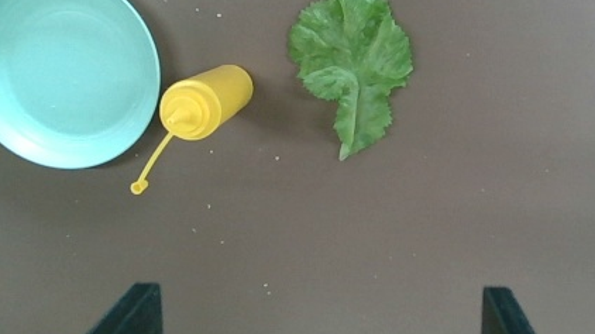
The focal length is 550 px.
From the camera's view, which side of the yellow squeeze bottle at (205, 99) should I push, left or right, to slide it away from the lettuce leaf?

Right

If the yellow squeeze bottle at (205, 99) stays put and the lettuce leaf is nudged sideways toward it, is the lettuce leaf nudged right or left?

Left

